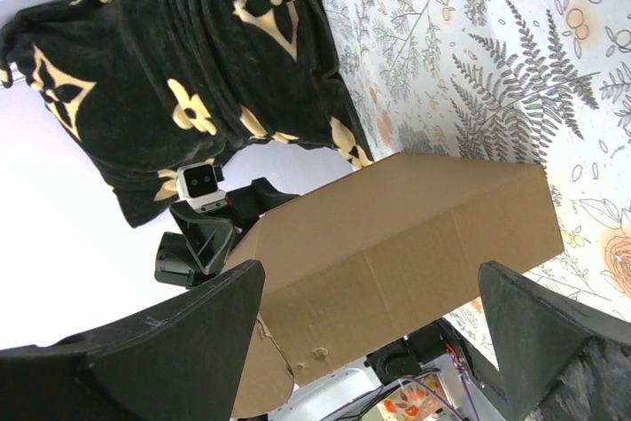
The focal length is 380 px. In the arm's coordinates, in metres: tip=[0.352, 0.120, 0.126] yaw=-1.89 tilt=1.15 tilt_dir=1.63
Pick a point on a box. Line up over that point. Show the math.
Box: at (373, 248)
Spot straight below the gripper: (620, 144)
Offset right in the image ≈ -0.018 m
Offset up in the image ≈ -0.050 m
Image right, in the arm's axes = (cos(yaw), sin(yaw)) = (cos(-1.89), sin(-1.89)) = (-0.314, -0.949)
Image up, in the arm's axes = (-sin(yaw), cos(yaw)) = (0.949, -0.314)
Move = offset right · image right + offset up · image up = -0.018 · (-0.314, -0.949) + (-0.050) · (0.949, -0.314) = (-0.042, 0.033) m
Goal = tip + move = (0.352, 0.120) + (-0.042, 0.033) = (0.310, 0.153) m
Length of the move = √((-0.042)² + 0.033²) = 0.053 m
Lined up before moving (within 0.02 m)? 0.053 ≥ 0.02, so no
